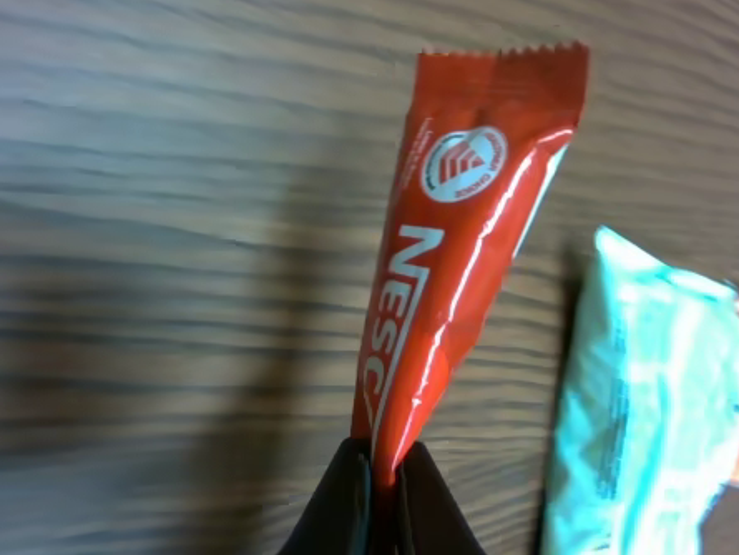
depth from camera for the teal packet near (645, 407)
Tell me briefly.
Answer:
The depth of the teal packet near (645, 407) is 17.5 cm.
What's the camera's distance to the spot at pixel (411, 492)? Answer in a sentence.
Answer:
The spot at pixel (411, 492) lies at roughly 7.2 cm from the camera.
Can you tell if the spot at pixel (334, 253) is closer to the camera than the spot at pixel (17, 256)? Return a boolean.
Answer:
False
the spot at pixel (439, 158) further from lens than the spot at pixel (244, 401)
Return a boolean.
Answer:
False
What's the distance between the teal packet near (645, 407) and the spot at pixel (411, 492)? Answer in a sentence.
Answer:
The segment joining the teal packet near (645, 407) and the spot at pixel (411, 492) has a length of 13.5 cm.
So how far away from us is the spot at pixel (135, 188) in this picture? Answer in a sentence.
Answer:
The spot at pixel (135, 188) appears at a camera distance of 12.4 cm.
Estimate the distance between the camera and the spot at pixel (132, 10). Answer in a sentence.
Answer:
The picture puts the spot at pixel (132, 10) at a depth of 12.3 cm.
